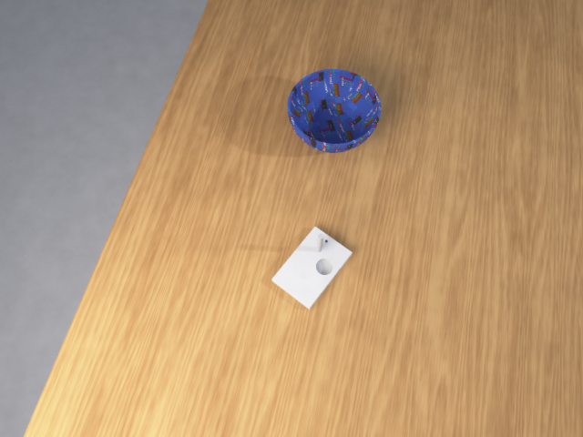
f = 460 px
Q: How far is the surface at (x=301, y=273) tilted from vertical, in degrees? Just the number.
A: 90
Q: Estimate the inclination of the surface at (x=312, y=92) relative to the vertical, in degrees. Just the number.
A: 27
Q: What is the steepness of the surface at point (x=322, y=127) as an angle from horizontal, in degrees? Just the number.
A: 0
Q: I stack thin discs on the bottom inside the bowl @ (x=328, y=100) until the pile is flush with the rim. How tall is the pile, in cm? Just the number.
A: 6.2
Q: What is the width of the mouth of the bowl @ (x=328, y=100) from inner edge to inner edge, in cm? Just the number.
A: 14.2
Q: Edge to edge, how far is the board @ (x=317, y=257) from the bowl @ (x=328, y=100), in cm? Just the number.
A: 12.1
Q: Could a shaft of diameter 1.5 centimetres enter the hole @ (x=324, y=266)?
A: Yes
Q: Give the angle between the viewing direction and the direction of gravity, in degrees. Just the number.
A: 23
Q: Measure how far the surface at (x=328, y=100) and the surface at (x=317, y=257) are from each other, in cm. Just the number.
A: 28.7
